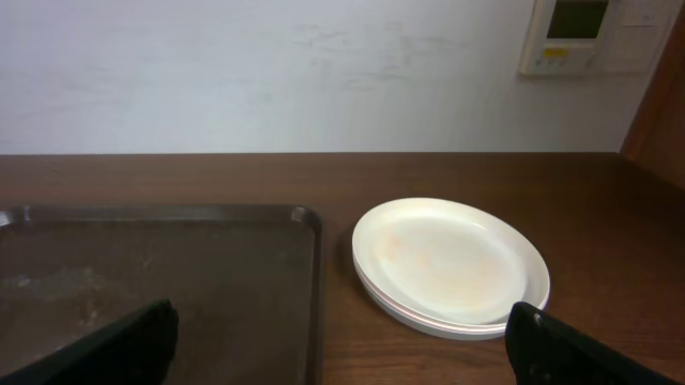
- At what distance from the camera does pixel column 436, row 236 appear? Report lengths in millimeters. Number only.
= 391
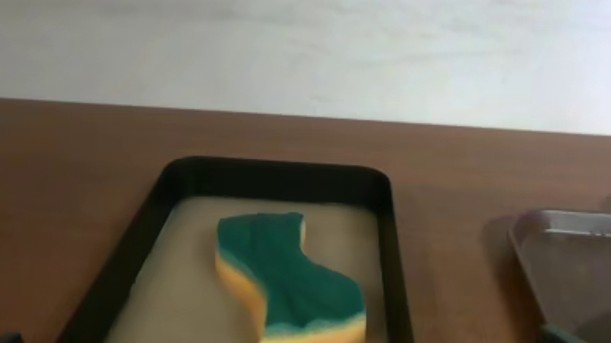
- At what distance from the camera does pixel column 561, row 340 appear? Report lengths in millimeters. Number only.
= 89
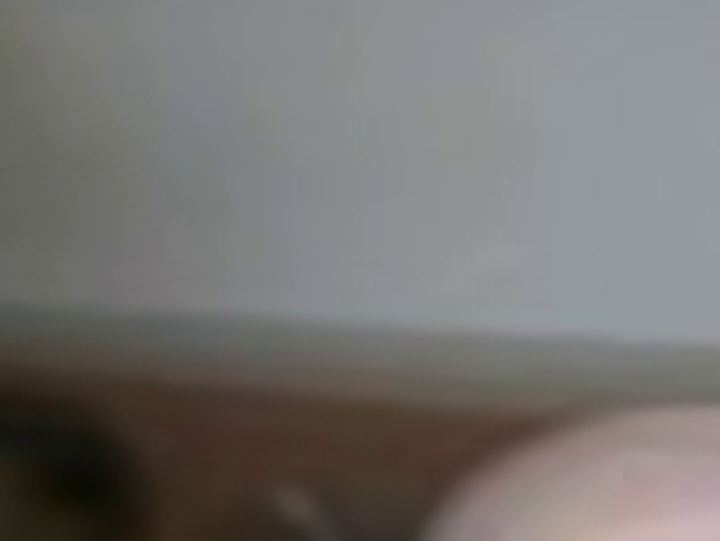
- At what distance from the camera does pixel column 370, row 59 appear? Report lengths in millimeters. Number only.
= 714
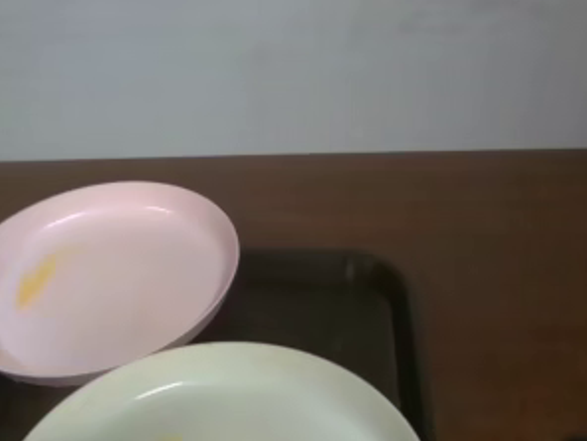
- At what distance from the camera does pixel column 564, row 235 appear? Report lengths in millimeters. Number only.
= 479
